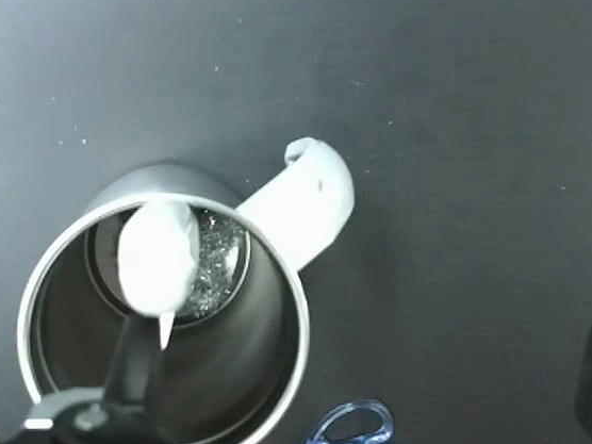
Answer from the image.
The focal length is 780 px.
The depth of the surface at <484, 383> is fifty centimetres.
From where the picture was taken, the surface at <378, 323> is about forty-eight centimetres away.
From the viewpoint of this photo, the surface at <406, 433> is forty-nine centimetres away.
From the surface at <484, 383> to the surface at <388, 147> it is sixteen centimetres.
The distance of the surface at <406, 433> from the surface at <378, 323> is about eight centimetres.
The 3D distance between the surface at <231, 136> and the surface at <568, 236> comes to twenty-one centimetres.
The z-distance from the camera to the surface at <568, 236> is forty-nine centimetres.
